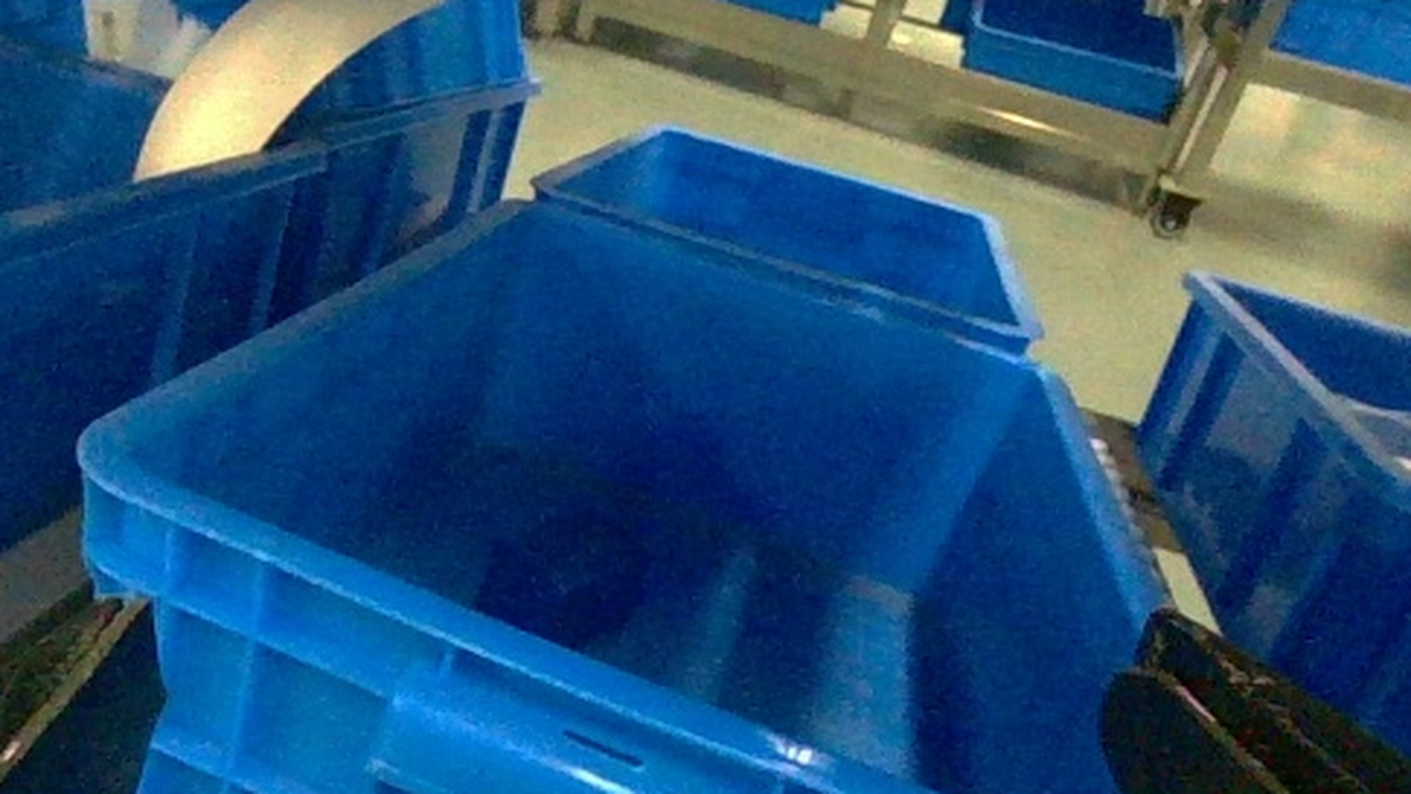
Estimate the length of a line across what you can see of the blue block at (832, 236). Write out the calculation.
Physical size ~ 32.1 cm
Opposite edges: (572, 163), (1025, 290)
Apparent size = sqrt((1025 - 572)**2 + (290 - 163)**2) = 470 px
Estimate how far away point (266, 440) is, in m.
0.416
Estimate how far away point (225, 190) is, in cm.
59.5
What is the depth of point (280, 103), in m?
0.650
